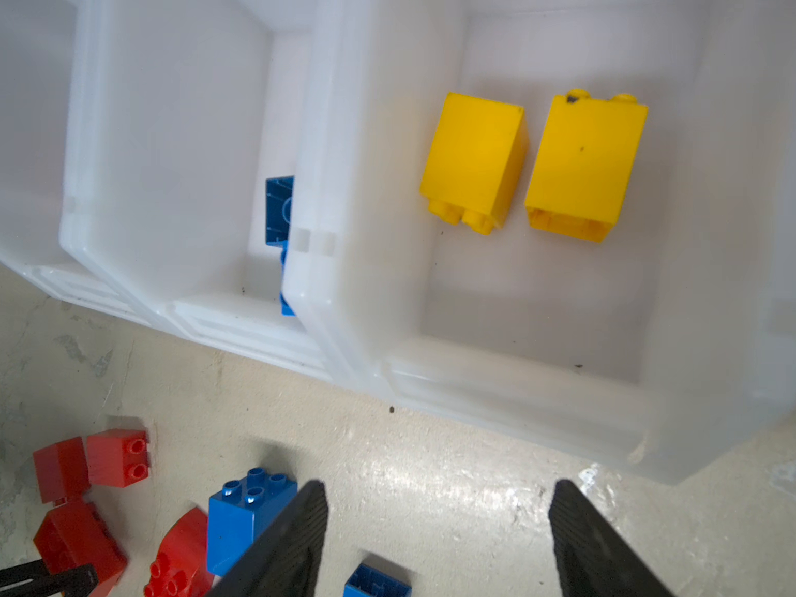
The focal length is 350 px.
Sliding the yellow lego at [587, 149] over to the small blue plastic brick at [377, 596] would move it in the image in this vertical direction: down.
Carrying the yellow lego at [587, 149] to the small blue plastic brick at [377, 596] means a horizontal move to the left in the frame.
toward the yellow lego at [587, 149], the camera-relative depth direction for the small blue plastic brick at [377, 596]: closer
